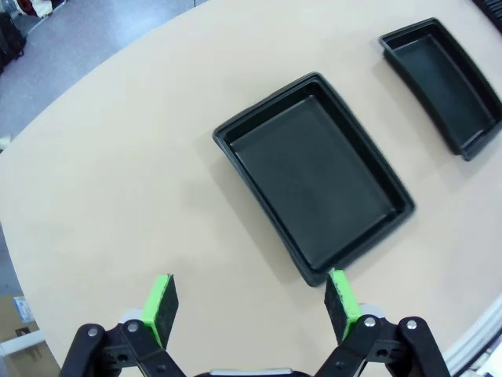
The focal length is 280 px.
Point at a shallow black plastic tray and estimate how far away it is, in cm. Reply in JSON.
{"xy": [328, 192], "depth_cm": 29.7}
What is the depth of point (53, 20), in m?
1.39
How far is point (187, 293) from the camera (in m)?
0.29
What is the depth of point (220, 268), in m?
0.29
